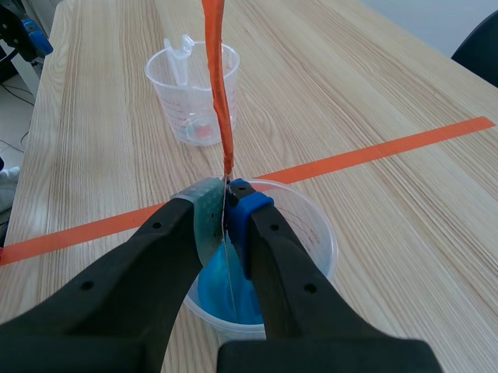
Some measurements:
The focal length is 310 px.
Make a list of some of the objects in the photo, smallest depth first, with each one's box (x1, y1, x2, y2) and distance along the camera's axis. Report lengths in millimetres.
clear plastic cup: [184, 180, 338, 341]; 278 mm
orange tape strip: [0, 117, 494, 265]; 282 mm
clear plastic cup: [145, 35, 240, 146]; 347 mm
black chair: [452, 11, 498, 88]; 482 mm

